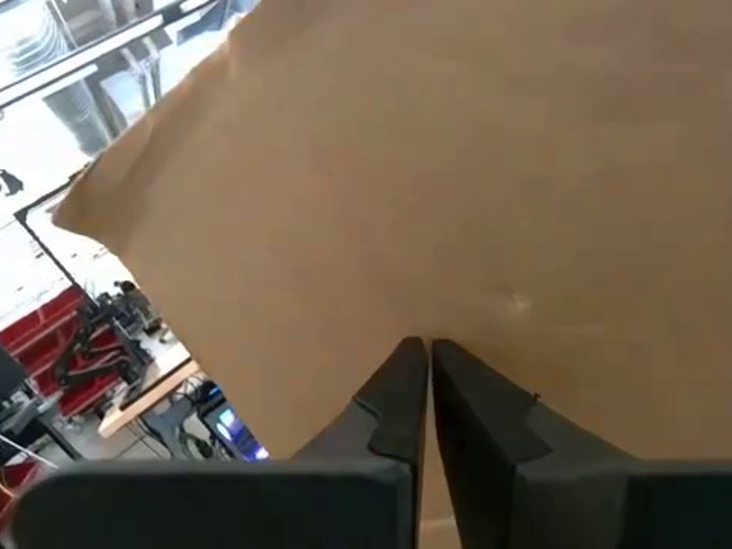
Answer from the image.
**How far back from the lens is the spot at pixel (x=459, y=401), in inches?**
3.1in

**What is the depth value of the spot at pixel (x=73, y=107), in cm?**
364.7cm

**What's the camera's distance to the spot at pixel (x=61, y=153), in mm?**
3638mm

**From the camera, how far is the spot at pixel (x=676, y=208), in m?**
0.106m

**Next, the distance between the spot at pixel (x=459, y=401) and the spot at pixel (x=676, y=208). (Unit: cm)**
7.0cm

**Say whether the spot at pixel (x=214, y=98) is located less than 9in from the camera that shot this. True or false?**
true

